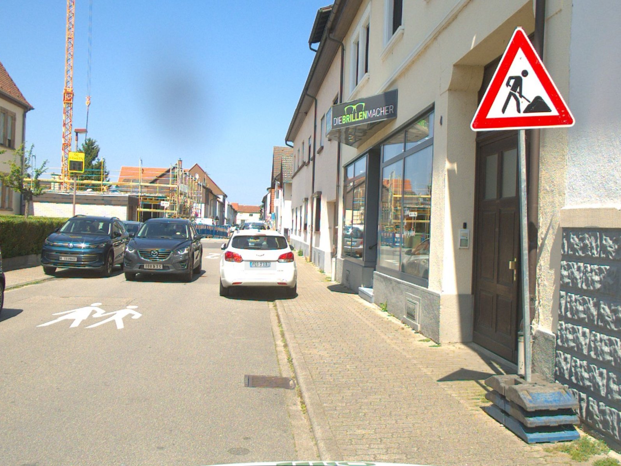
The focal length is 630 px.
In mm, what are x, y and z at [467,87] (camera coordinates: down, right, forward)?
(-1832, 2077, 8353)

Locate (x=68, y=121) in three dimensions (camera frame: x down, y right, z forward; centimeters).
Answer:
(-1304, -2969, 7612)

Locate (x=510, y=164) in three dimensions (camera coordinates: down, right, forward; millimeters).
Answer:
(-869, 2671, 8462)

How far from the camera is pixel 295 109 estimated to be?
32.4 m

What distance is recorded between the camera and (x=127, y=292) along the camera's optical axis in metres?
14.2

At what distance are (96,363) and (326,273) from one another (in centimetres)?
1520

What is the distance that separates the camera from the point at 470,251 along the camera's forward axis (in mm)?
8455

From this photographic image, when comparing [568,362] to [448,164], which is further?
[448,164]

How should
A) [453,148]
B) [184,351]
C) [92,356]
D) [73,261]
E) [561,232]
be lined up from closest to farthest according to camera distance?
[561,232] → [92,356] → [184,351] → [453,148] → [73,261]

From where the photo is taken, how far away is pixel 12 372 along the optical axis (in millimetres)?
6310

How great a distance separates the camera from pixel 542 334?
554 cm

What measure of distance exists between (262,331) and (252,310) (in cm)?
258

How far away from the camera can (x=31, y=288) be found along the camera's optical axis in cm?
1420

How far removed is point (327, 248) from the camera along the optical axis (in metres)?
22.5

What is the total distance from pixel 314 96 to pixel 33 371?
2212cm

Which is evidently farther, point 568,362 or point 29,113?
point 29,113

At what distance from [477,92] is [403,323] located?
3.69 m

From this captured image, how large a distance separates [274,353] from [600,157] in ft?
15.1

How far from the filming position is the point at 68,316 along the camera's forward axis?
33.6 ft

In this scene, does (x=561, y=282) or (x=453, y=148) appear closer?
(x=561, y=282)

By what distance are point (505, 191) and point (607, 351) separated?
341 cm

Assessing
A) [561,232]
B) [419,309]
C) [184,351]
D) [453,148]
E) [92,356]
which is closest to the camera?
[561,232]

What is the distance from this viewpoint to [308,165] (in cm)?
3072
